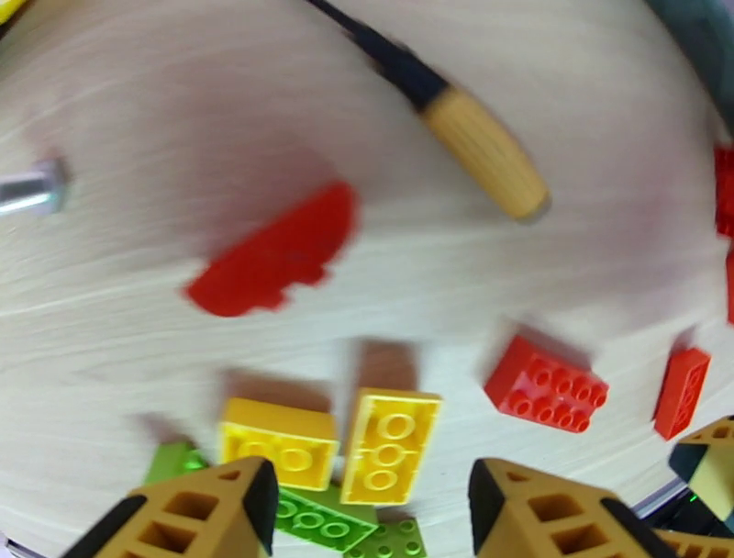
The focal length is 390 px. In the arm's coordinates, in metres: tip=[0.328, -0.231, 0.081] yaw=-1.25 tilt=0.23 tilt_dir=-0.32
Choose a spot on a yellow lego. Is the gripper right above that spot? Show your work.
Yellow lego: at (394, 421)
Spot straight below the gripper: (349, 352)
Gap right in the picture ≈ 0.016 m
Gap up in the picture ≈ -0.024 m
Picture right, in the arm's axes = (cos(yaw), sin(yaw)) = (cos(-1.25), sin(-1.25)) = (0.315, -0.949)
Picture up, in the arm's axes = (-sin(yaw), cos(yaw)) = (0.949, 0.315)
Move = gap right × picture right + gap up × picture up = 0.016 × (0.315, -0.949) + (-0.024) × (0.949, 0.315) = (-0.018, -0.023) m
Goal = tip + move = (0.328, -0.231) + (-0.018, -0.023) = (0.310, -0.254) m
Distance to move = √((-0.018)² + (-0.023)²) = 0.029 m
Lined up (within 0.02 m)? 0.029 ≥ 0.02, so no
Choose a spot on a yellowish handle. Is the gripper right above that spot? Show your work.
Yellowish handle: at (464, 127)
Spot straight below the gripper: (349, 352)
Gap right in the picture ≈ 0.037 m
Gap up in the picture ≈ 0.089 m
Picture right, in the arm's axes = (cos(yaw), sin(yaw)) = (cos(-1.25), sin(-1.25)) = (0.315, -0.949)
Picture up, in the arm's axes = (-sin(yaw), cos(yaw)) = (0.949, 0.315)
Move = gap right × picture right + gap up × picture up = 0.037 × (0.315, -0.949) + 0.089 × (0.949, 0.315) = (0.096, -0.007) m
Goal = tip + move = (0.328, -0.231) + (0.096, -0.007) = (0.424, -0.238) m
Distance to move = √(0.096² + (-0.007)²) = 0.096 m
Lined up (within 0.02 m)? 0.096 ≥ 0.02, so no
